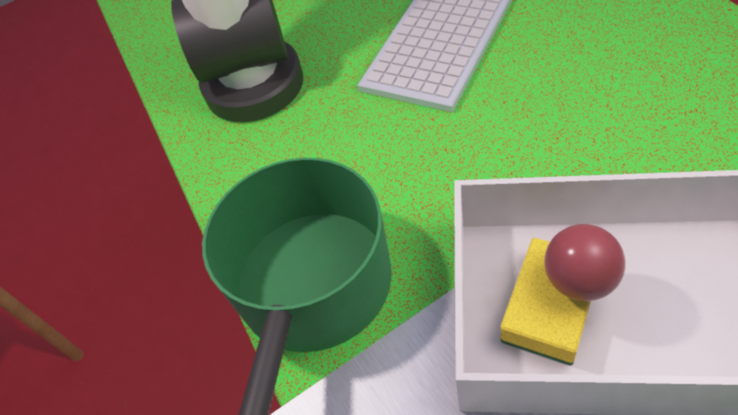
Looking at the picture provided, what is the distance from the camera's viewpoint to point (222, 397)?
135.7 cm

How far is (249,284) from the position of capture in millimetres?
658

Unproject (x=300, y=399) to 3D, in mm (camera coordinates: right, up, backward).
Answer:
(-64, -178, -579)

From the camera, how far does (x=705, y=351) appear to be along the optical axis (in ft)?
1.791

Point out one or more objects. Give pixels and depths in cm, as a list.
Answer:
- ball [585, 263]: 51.0 cm
- sponge [543, 312]: 55.5 cm
- pot [298, 259]: 66.7 cm

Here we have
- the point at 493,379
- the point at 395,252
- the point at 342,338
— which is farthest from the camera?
the point at 395,252

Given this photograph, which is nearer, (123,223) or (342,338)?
(342,338)

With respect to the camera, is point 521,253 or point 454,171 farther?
point 454,171

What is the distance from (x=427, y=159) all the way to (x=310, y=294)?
0.212 m

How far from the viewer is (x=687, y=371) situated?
21.18 inches

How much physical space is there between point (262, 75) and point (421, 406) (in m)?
0.455

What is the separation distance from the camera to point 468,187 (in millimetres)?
605

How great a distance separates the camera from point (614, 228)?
632 mm

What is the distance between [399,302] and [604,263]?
204mm

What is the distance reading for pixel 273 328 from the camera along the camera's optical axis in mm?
516

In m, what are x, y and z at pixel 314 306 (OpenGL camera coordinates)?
(-0.047, -0.085, -0.534)

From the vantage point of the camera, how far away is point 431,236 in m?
0.663

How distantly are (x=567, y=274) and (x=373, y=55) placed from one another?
17.83 inches
